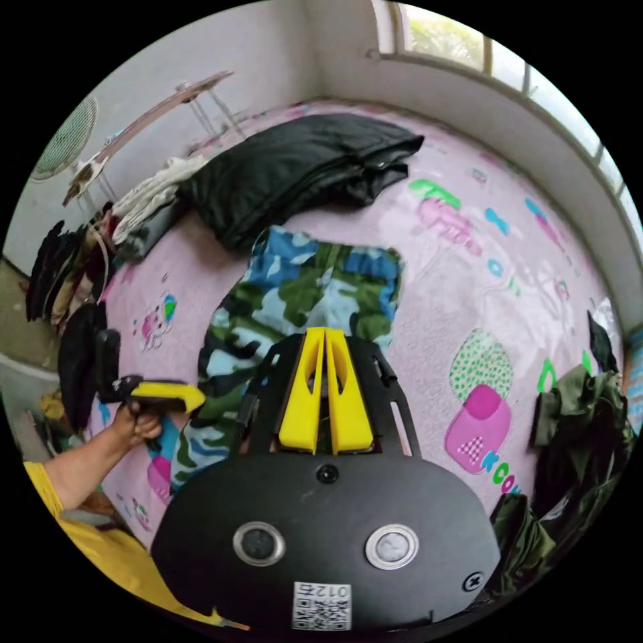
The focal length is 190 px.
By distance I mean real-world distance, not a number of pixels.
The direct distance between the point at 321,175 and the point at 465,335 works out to 39 cm.
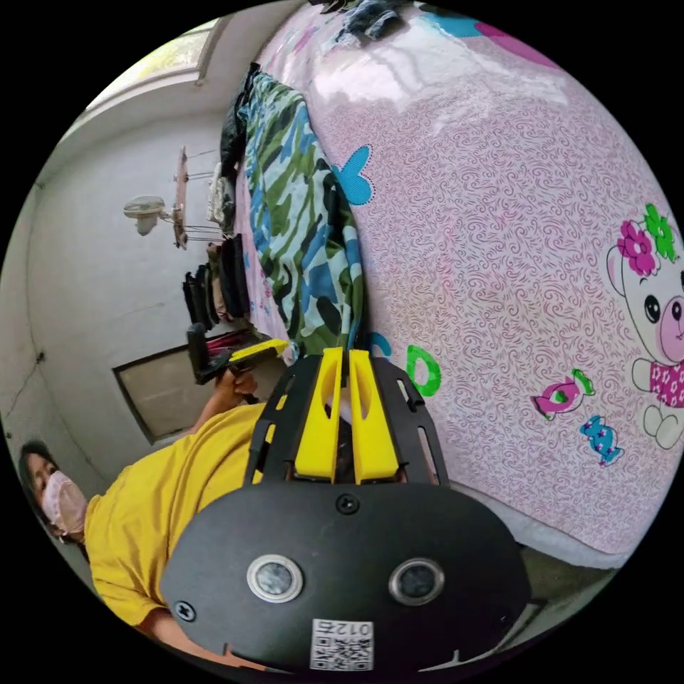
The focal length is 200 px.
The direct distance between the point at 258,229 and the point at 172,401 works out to 234 cm.
